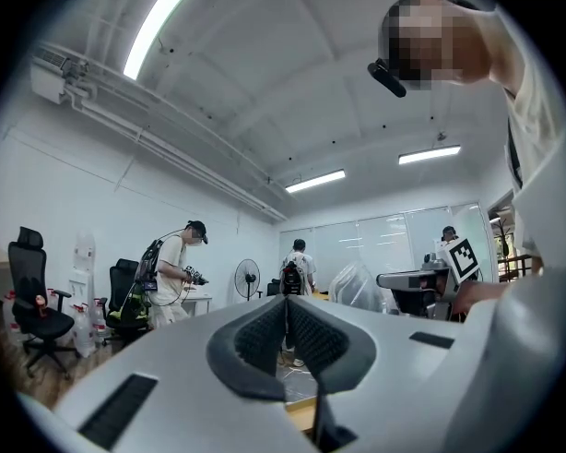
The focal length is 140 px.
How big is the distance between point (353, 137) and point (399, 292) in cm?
321.8

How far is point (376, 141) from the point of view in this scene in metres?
2.114

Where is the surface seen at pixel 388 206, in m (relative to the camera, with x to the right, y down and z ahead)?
(2.405, -0.471, 2.717)

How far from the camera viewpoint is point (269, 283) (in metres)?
3.420

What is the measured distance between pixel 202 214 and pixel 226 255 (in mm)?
966

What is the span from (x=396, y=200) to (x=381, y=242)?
3.458 ft

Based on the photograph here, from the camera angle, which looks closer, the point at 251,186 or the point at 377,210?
the point at 377,210

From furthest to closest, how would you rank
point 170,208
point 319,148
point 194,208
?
point 319,148, point 194,208, point 170,208

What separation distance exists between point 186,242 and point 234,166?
2.456 meters

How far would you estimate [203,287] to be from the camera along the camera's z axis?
2236 millimetres

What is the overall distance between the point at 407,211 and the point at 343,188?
1666mm

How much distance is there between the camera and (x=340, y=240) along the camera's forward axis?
3115 mm

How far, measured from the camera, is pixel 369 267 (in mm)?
2598

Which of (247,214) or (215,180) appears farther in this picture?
(247,214)

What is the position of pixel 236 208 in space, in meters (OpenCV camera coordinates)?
(-1.119, -0.446, 3.238)

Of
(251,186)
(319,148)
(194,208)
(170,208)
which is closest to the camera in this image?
(170,208)

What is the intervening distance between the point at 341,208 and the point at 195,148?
139.83 inches

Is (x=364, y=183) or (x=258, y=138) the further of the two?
(x=364, y=183)

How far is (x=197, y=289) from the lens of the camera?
2.123 meters

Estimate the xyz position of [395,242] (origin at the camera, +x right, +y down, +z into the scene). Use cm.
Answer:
(234.3, 32.2, 244.2)

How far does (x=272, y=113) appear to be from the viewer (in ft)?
6.872

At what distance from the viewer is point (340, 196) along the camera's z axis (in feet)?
11.317

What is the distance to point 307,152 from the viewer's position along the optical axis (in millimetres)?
2971
